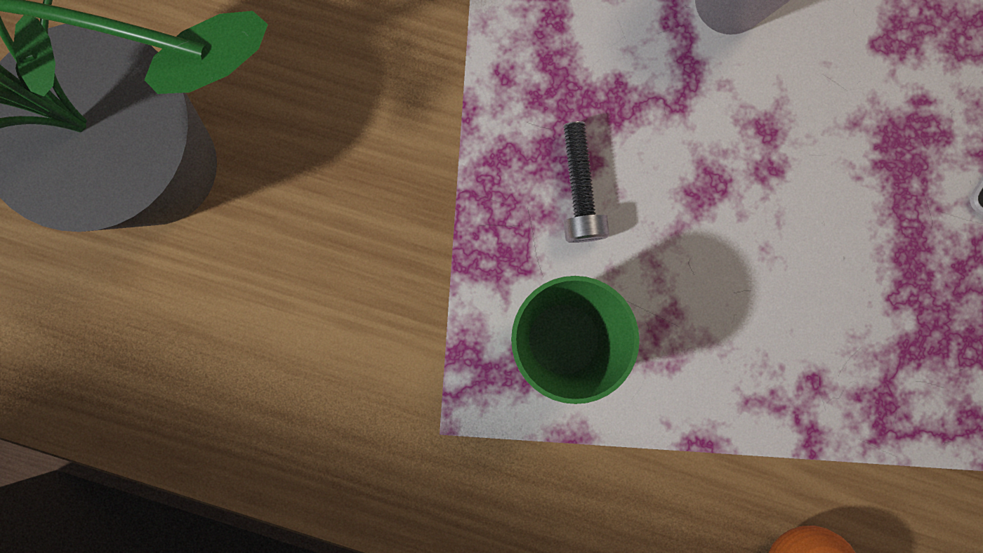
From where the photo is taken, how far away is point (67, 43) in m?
0.503

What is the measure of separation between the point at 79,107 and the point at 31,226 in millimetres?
151

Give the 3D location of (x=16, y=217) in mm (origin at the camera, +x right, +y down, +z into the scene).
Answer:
(-337, -42, 608)

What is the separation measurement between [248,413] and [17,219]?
0.216 m

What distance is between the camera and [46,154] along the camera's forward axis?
1.634 ft

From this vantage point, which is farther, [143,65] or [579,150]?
[579,150]

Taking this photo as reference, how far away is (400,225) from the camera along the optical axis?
60.8 cm

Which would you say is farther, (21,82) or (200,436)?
(200,436)

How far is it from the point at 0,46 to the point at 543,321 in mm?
437

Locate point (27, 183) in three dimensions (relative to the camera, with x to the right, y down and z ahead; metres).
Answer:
(-0.269, -0.054, 0.497)

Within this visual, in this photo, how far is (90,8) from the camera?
61.9cm

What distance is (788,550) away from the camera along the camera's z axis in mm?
553

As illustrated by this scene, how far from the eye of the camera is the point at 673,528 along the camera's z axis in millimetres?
593

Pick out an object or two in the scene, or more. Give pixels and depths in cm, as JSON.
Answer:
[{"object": "bolt", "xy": [581, 189], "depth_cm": 58.8}]

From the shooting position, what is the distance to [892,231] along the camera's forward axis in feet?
1.993

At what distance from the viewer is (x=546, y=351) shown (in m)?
0.597

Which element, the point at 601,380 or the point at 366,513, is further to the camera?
the point at 366,513

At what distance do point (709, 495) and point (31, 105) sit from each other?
0.481 meters
